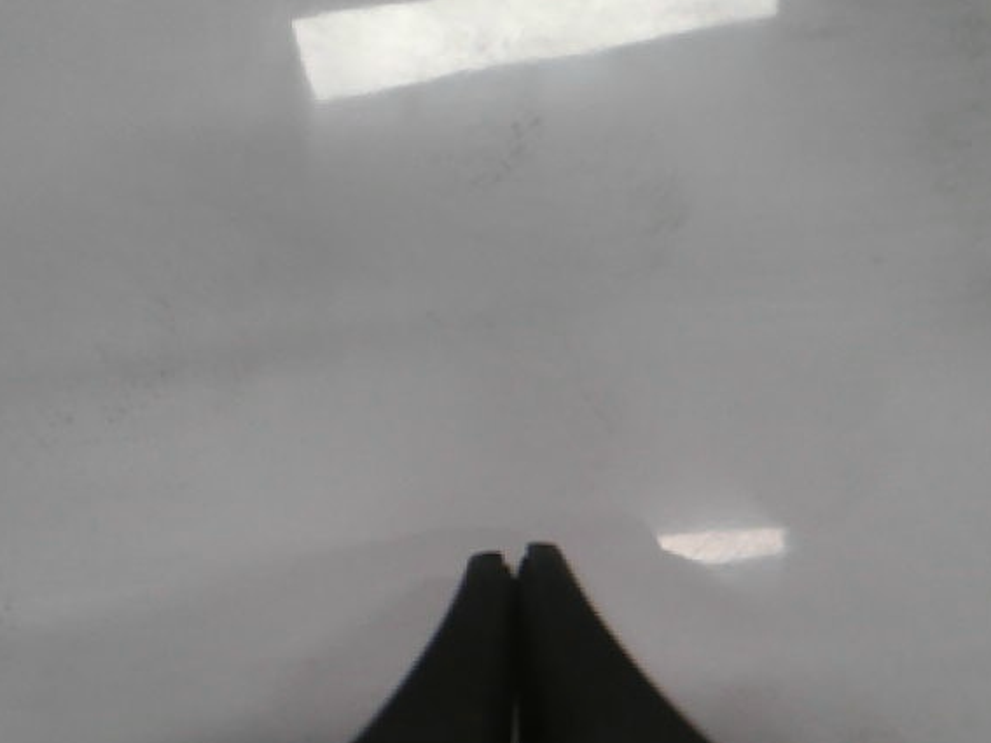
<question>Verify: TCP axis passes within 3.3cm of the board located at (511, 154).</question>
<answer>No</answer>
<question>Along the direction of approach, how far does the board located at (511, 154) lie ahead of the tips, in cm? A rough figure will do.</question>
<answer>5cm</answer>
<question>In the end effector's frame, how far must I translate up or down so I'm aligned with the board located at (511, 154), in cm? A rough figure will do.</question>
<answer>6cm up</answer>
